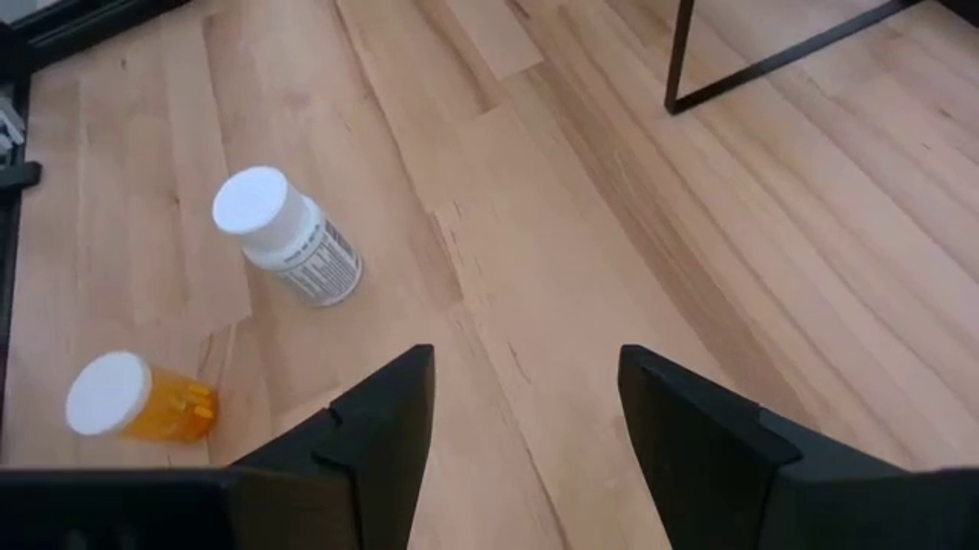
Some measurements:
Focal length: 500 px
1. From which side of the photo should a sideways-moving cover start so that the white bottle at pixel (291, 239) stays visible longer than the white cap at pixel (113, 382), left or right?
left
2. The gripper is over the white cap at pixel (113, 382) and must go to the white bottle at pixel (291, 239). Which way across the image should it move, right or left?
right
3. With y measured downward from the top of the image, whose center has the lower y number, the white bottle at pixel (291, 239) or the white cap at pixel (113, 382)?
the white bottle
